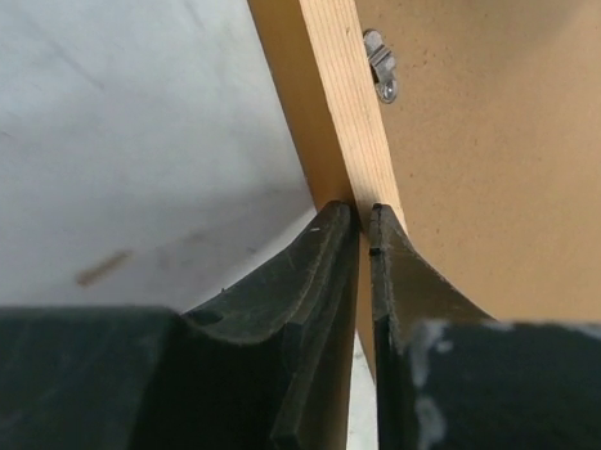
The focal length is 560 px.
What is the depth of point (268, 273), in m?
0.094
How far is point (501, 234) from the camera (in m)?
0.230
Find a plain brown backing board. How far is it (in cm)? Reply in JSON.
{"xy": [543, 118], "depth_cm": 23.1}
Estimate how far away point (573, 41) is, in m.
0.232
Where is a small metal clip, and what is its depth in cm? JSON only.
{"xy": [388, 79], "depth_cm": 15.9}
